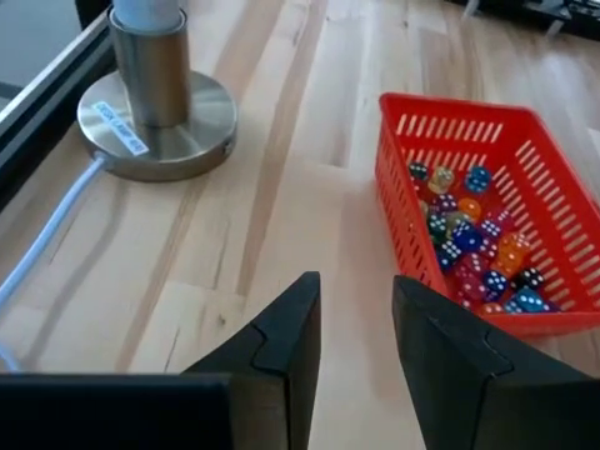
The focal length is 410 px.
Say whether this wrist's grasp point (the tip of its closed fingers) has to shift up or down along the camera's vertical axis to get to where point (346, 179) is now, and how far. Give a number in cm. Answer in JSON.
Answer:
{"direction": "up", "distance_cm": 5.2}

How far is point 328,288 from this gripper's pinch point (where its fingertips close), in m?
0.118

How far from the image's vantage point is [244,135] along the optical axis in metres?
0.291

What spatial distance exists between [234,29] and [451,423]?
384 mm

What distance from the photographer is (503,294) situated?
0.225 meters

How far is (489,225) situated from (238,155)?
0.171m

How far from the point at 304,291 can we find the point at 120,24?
19.0 cm

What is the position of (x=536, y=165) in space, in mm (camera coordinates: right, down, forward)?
(154, -39, 255)

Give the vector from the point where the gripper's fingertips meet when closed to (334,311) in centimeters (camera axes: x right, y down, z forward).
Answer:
(0.3, 2.7, 10.8)

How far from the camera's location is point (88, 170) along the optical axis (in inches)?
9.24

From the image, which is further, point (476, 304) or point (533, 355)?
point (476, 304)

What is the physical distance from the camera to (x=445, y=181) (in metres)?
0.273

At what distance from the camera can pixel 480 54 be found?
0.424 meters

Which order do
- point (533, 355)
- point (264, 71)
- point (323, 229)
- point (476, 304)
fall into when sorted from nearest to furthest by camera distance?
1. point (533, 355)
2. point (476, 304)
3. point (323, 229)
4. point (264, 71)

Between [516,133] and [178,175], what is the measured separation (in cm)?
22.6

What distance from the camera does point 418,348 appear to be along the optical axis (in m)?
0.085

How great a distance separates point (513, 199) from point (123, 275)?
248mm

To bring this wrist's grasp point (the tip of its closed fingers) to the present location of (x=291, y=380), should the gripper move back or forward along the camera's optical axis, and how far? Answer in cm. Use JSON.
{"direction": "back", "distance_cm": 4.6}

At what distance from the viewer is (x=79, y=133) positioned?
10.45 inches

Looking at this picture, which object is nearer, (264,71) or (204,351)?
(204,351)

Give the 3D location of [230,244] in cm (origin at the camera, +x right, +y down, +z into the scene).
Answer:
(-3.9, 1.1, 23.4)

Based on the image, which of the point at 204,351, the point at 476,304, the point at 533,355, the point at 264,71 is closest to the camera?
the point at 533,355

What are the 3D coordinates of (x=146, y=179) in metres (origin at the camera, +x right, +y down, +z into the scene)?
(-0.092, -0.027, 0.248)

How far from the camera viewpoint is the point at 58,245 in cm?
21.7

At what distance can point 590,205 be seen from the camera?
0.712ft

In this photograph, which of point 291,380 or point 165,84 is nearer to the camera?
point 291,380

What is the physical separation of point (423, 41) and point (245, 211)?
30.1cm
